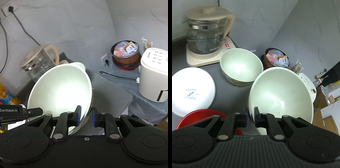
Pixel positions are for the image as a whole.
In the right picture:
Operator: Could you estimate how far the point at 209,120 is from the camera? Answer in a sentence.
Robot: The z-distance from the camera to the point at 209,120 is 8.2 centimetres.
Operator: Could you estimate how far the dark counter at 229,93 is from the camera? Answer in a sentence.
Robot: The z-distance from the camera to the dark counter at 229,93 is 32.2 centimetres.
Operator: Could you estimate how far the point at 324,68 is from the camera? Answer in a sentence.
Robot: The z-distance from the camera to the point at 324,68 is 65.0 centimetres.
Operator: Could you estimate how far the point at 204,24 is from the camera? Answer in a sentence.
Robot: The z-distance from the camera to the point at 204,24 is 20.3 centimetres.
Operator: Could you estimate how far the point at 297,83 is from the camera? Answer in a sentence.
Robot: The z-distance from the camera to the point at 297,83 is 19.7 centimetres.
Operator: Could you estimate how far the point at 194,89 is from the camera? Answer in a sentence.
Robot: The z-distance from the camera to the point at 194,89 is 26.8 centimetres.
